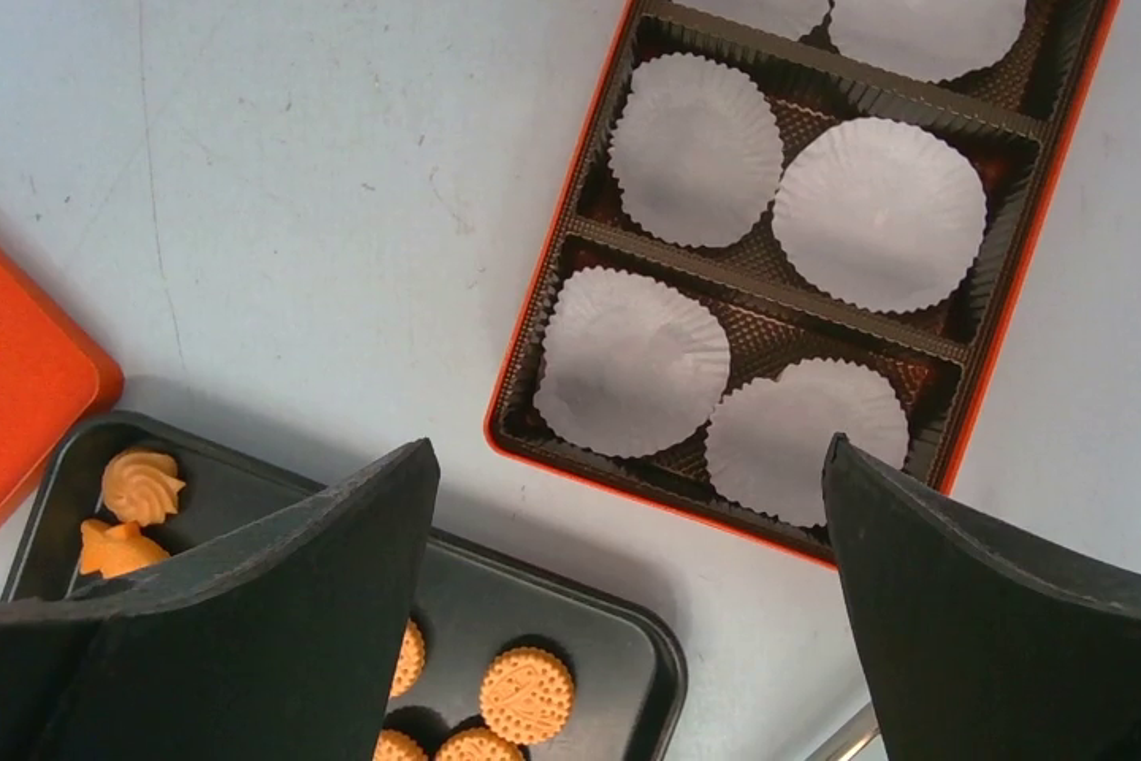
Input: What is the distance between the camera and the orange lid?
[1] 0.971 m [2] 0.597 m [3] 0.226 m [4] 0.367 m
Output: 4
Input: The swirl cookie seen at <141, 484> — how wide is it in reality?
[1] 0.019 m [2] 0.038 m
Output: 2
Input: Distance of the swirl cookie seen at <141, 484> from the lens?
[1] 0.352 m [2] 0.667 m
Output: 1
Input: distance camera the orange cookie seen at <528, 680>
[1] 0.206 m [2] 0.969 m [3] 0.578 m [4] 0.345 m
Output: 4
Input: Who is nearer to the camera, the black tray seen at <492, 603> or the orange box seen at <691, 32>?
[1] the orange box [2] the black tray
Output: 1
